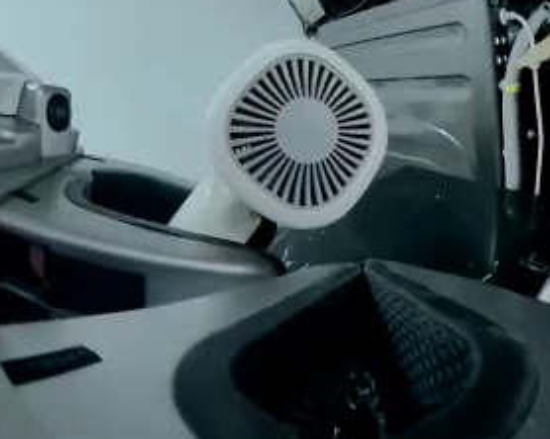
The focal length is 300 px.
The depth of the surface at (x=527, y=8) is 29.9 cm.
The z-distance from the camera to the surface at (x=396, y=186) is 40.7 cm.
Along the depth axis, the surface at (x=121, y=89) lies beyond the surface at (x=365, y=34) by 108.6 cm.
The depth of the surface at (x=376, y=34) is 51.0 cm.
